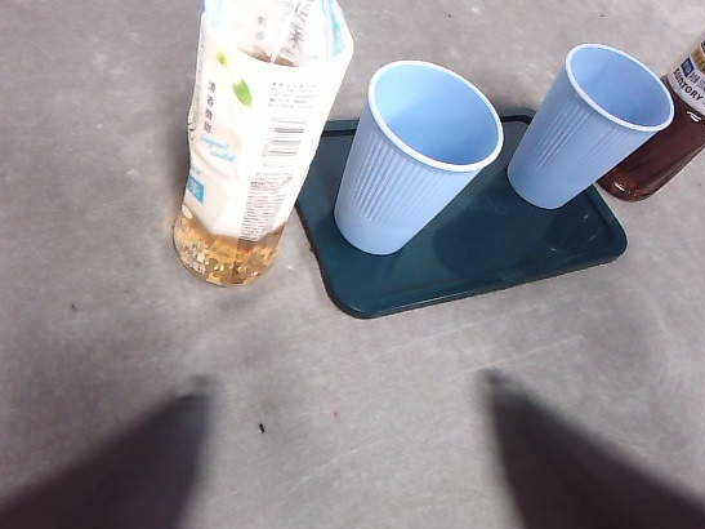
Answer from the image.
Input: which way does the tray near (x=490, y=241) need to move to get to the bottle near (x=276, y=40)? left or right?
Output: left
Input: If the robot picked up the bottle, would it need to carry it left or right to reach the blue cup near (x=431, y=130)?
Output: right
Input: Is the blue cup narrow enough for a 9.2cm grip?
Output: yes
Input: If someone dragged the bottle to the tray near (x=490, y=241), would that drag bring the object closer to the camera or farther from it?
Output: farther
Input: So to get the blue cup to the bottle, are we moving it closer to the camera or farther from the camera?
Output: closer
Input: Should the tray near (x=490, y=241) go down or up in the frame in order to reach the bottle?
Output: up
